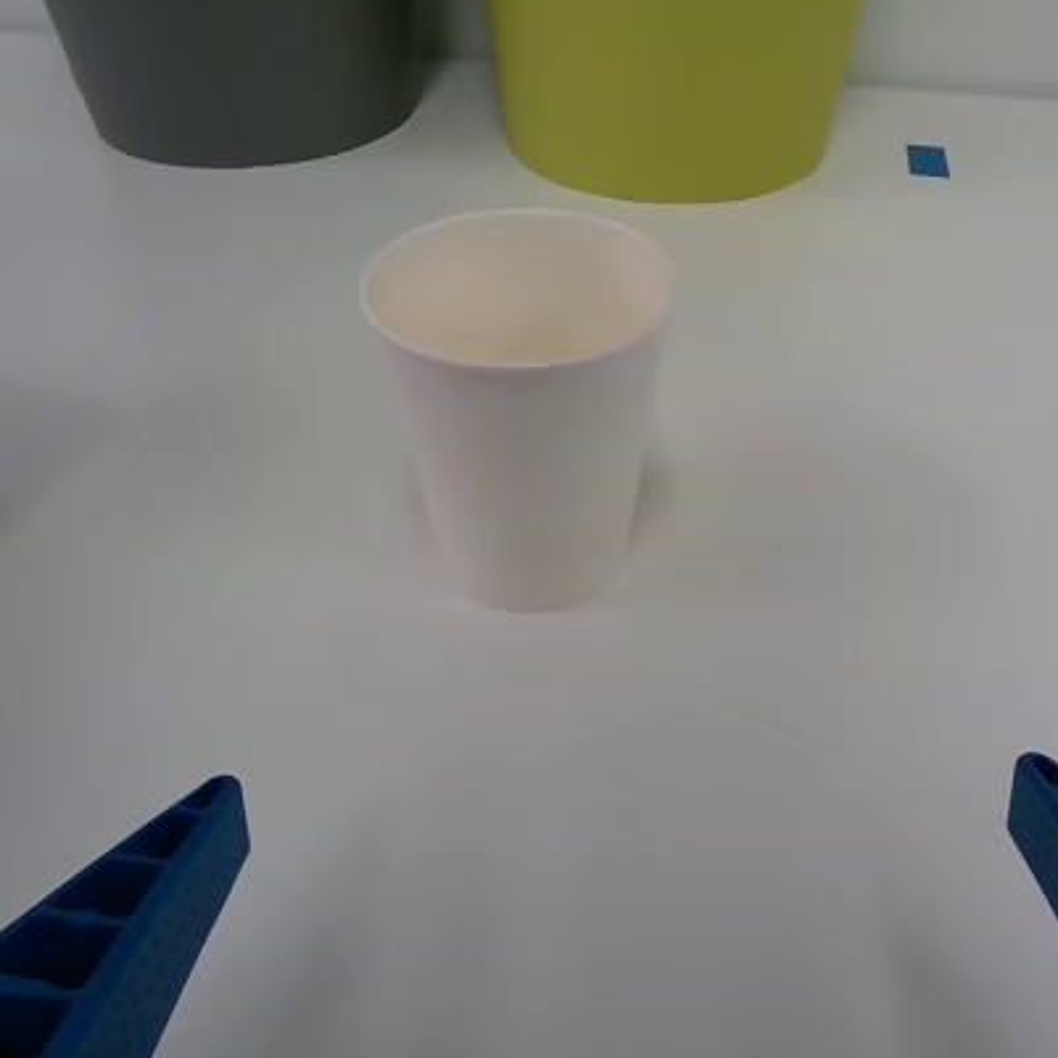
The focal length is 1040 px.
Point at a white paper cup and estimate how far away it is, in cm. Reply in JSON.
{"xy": [521, 399], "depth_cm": 21.2}
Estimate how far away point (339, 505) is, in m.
0.296
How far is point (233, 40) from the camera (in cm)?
43.1
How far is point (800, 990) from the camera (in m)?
0.195
